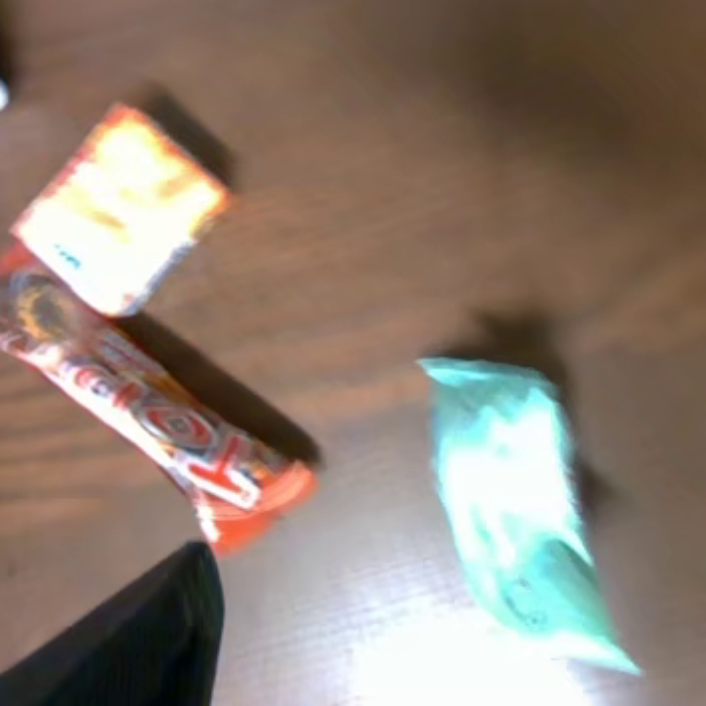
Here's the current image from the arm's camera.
[INFO] left or right from the jaws to the snack packet @ (240, 483): Left.
[INFO] tool tip to the mint-green packet @ (501, 433) along axis: 135 mm.
[INFO] the snack packet @ (240, 483) forward distance from tips along the tool axis: 137 mm.
